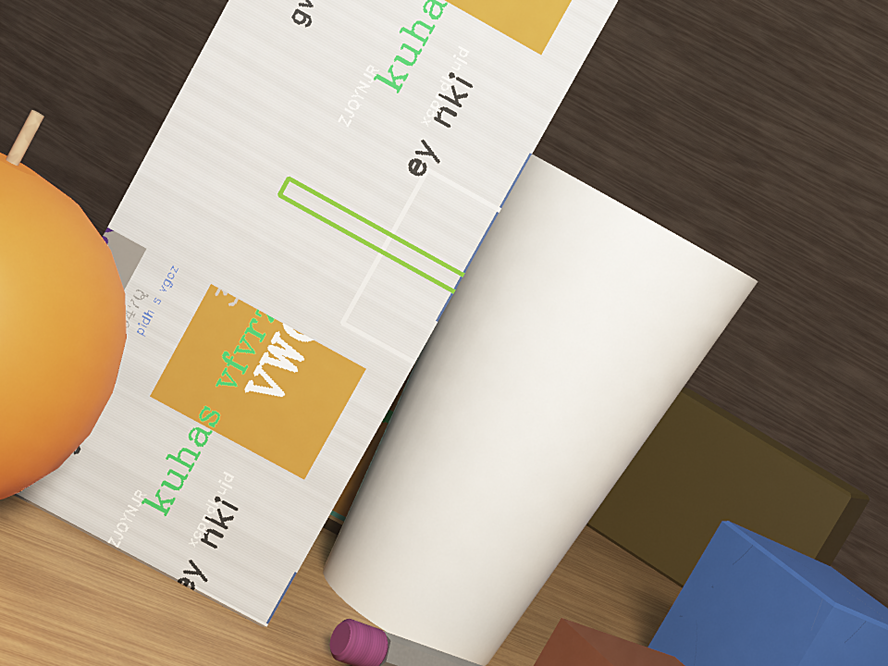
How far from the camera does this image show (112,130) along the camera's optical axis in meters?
3.18

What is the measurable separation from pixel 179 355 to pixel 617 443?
10.9 centimetres

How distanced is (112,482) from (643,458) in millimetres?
351

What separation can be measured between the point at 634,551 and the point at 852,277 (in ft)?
7.51

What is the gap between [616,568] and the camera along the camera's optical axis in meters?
0.64

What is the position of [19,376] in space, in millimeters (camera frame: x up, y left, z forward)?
(-7, 72, 300)

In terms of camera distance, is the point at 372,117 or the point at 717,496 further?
the point at 717,496

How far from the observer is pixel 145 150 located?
3162mm

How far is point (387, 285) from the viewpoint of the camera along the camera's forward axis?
363 millimetres

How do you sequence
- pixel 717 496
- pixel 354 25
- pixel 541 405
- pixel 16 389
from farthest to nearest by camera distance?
pixel 717 496 > pixel 541 405 > pixel 354 25 > pixel 16 389

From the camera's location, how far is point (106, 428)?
36.6cm

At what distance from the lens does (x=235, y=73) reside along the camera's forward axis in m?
0.36

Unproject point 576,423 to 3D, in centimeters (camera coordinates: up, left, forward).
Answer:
(-2.1, -3.0, 40.6)

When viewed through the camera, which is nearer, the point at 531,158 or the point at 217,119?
the point at 217,119

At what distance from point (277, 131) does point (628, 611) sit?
27.7 cm

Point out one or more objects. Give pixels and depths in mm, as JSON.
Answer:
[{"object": "block", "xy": [720, 484], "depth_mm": 673}]

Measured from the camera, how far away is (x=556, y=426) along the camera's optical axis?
0.41 m

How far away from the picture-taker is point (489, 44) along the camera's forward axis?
357mm
